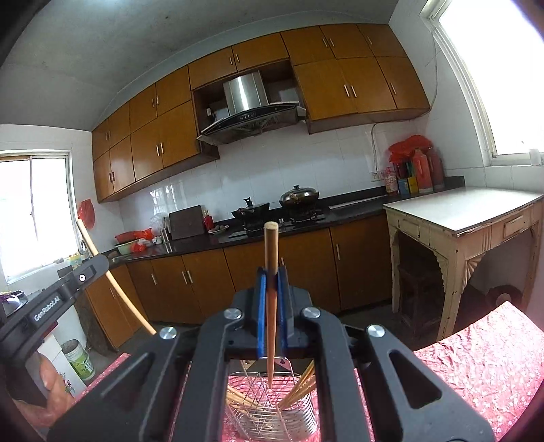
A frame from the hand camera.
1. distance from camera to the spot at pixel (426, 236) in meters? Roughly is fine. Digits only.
0.7
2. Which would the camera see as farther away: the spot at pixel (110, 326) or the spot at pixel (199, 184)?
spot at pixel (199, 184)
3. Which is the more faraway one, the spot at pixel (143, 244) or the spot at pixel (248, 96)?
spot at pixel (143, 244)
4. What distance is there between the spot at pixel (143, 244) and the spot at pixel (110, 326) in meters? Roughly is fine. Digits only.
1.0
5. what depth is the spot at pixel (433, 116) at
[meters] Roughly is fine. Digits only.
1.2
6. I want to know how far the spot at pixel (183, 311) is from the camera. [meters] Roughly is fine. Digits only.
1.6
